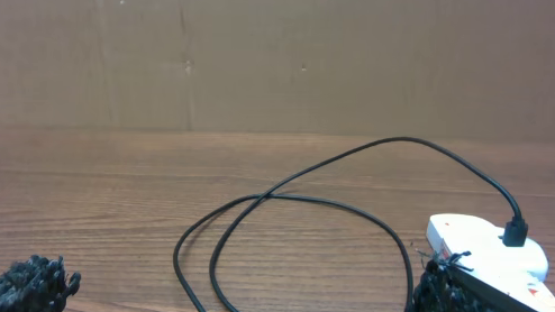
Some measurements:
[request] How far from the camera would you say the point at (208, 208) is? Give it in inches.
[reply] 17.4 in from the camera.
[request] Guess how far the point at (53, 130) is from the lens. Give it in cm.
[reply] Close to 63.7 cm.
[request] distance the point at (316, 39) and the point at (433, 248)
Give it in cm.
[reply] Estimated: 34.9 cm.
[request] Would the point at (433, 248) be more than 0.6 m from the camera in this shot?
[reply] no
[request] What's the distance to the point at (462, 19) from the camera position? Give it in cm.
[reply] Around 55.6 cm.
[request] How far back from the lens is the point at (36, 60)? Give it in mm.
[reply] The point at (36, 60) sits about 599 mm away.
